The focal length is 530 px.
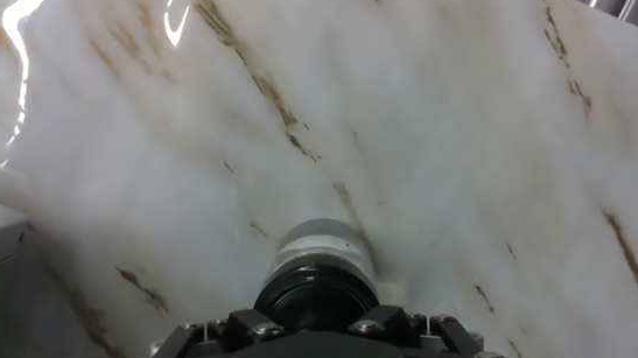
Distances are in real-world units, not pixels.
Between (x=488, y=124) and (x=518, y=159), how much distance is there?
30 mm

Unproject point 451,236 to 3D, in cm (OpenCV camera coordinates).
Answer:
(8.8, 3.8, 35.0)

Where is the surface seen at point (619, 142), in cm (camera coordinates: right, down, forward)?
(19.4, -2.3, 33.9)

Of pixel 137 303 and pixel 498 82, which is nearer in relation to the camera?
pixel 498 82

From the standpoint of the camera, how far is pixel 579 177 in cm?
34.3

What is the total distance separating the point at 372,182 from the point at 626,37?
18.5 centimetres

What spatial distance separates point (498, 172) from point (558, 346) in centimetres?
12.6

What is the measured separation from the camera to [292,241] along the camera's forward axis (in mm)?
321

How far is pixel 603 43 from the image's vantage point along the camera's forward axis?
0.333m

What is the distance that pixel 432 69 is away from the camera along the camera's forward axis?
337 millimetres

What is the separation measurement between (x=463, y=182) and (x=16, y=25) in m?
0.307

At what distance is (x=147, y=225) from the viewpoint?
1.166 feet

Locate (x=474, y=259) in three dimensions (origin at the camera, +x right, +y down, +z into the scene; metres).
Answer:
(0.103, 0.054, 0.351)

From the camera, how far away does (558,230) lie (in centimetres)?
34.7

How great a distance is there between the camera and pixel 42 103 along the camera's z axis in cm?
34.8

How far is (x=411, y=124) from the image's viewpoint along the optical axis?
34.2 centimetres

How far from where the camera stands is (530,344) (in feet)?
1.172

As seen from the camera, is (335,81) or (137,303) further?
(137,303)

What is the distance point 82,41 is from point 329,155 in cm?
17.6

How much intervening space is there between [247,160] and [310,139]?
0.044m
